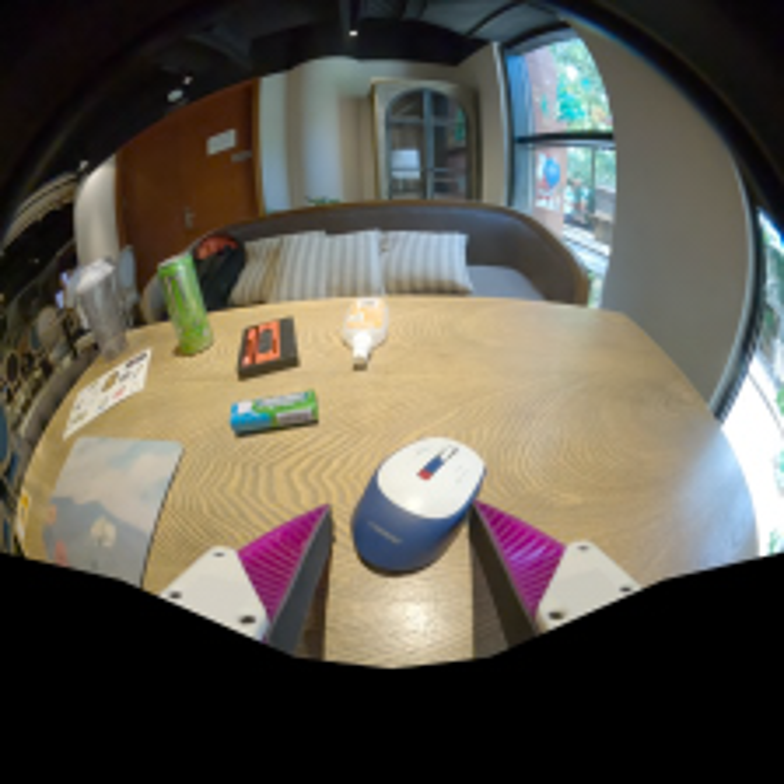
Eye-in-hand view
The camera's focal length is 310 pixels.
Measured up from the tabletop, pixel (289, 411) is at 2 cm.
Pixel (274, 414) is 2 cm above the tabletop.
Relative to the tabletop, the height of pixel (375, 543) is 3 cm.
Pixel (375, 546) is 3 cm above the tabletop.
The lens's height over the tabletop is 20 cm.
